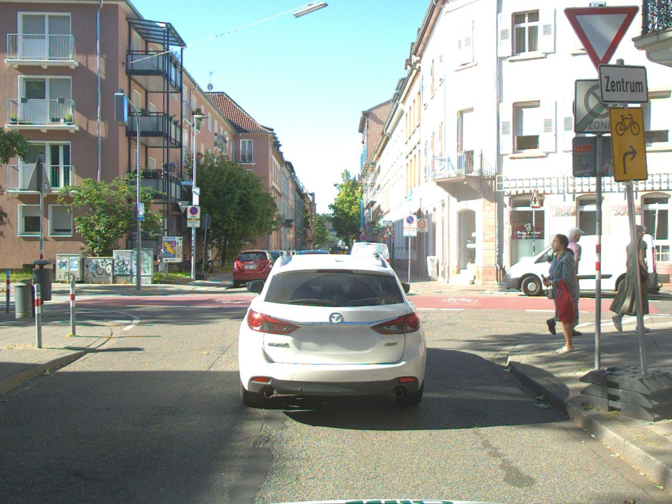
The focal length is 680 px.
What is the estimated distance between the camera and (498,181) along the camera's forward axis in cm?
2732

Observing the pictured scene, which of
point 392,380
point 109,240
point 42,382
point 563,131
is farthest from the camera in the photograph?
point 109,240

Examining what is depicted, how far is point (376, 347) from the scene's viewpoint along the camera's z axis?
5753 millimetres

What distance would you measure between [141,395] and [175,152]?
120 ft

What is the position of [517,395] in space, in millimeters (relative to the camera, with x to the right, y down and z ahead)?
(1965, 1487, 7291)

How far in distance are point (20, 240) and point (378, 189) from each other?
1874 inches

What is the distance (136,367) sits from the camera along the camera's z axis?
8906 mm

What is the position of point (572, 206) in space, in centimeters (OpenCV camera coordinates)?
(928, -171, 2630)

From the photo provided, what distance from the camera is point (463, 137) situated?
1135 inches

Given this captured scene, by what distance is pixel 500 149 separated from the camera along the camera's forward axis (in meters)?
27.3

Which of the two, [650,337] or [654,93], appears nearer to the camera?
[654,93]

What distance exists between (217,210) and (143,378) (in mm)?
32799

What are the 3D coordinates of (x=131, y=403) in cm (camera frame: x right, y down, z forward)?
(-207, 146, 698)

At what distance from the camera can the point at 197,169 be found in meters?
42.5

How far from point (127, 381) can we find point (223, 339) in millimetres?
3253

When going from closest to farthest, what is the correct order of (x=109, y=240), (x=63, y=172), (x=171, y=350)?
(x=171, y=350)
(x=109, y=240)
(x=63, y=172)

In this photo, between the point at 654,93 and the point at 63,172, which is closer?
the point at 654,93

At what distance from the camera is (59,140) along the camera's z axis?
104 feet

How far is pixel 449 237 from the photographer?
96.0 ft

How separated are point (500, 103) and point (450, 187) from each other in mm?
3906

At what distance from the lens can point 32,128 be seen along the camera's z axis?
31.0m

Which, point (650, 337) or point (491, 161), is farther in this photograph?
point (491, 161)

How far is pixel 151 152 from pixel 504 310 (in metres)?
25.8
